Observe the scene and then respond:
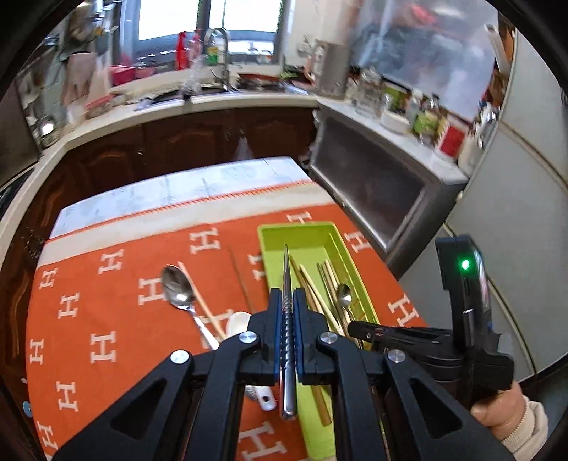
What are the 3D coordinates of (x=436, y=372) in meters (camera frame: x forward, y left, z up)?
(0.091, -0.095, -0.082)

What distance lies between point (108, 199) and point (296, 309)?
0.523 meters

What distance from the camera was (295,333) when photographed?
8.7cm

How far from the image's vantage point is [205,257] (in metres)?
0.313

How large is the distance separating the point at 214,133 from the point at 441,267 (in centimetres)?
84.6

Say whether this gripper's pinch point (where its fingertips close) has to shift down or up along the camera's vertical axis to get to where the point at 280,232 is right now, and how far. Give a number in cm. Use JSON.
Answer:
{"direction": "up", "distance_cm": 4.6}

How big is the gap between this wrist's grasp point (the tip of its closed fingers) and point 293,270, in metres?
0.187

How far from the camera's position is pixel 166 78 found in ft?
2.754

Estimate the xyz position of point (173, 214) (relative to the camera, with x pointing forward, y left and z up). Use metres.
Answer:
(0.365, 0.202, 0.046)

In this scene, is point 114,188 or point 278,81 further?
point 278,81

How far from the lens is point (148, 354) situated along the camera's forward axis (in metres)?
0.203

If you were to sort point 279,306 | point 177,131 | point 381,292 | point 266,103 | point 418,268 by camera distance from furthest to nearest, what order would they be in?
point 266,103
point 177,131
point 418,268
point 381,292
point 279,306

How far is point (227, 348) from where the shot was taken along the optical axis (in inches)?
2.89

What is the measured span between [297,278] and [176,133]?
719 millimetres

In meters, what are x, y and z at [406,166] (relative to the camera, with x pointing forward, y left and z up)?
(0.527, -0.351, 0.211)

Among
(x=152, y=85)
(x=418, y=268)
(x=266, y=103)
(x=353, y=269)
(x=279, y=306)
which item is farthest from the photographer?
(x=152, y=85)

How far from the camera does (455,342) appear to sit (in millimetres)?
101

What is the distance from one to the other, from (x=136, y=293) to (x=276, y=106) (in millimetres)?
819

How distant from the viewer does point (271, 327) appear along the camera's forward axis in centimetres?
8.6

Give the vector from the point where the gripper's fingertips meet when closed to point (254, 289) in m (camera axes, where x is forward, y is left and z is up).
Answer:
(0.159, 0.038, -0.032)

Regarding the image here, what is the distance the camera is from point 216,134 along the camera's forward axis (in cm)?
75.3

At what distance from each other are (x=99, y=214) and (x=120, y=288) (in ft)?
0.744

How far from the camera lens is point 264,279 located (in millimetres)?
302

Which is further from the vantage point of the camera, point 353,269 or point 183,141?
point 183,141

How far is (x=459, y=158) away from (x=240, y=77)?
984 mm

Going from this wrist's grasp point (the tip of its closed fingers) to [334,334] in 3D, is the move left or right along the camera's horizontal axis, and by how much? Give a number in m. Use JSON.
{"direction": "right", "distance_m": 0.021}

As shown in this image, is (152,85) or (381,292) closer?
(381,292)
